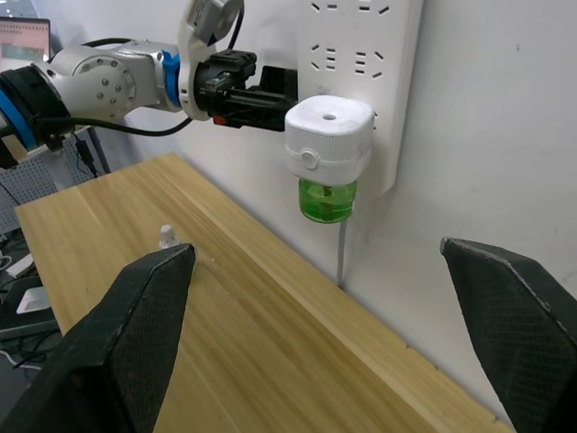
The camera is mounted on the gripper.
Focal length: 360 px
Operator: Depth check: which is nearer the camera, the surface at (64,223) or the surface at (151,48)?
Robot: The surface at (151,48)
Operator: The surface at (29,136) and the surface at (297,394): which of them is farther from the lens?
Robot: The surface at (297,394)
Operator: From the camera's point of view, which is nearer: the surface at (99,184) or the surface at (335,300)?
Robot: The surface at (335,300)
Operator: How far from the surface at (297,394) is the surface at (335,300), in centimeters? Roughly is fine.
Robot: About 12 cm
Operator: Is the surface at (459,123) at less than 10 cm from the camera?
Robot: Nope
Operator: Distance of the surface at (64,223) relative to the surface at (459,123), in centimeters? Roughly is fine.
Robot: About 57 cm
